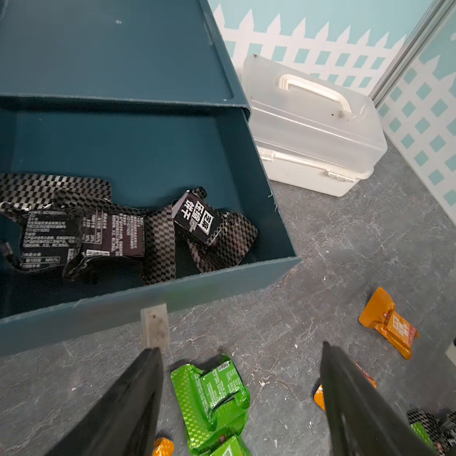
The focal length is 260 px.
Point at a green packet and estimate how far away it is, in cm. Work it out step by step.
Position in the image: (212, 395)
Opposite edges: (181, 412), (249, 395)
Size in the image = √((249 − 181)² + (412 − 395)²) = 70 px
Real size ≈ 7.5 cm
Depth = focal length × real size ÷ size in the image = 260 × 7.5 ÷ 70 = 27.9 cm
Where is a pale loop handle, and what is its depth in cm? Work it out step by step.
Position in the image: (288, 79)
Opposite edges: (279, 78), (348, 103)
Size in the image = √((348 − 279)² + (103 − 78)²) = 73 px
Real size ≈ 12.9 cm
Depth = focal length × real size ÷ size in the image = 260 × 12.9 ÷ 73 = 45.9 cm
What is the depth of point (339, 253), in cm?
43.9
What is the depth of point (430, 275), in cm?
46.7
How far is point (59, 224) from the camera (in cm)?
17.4
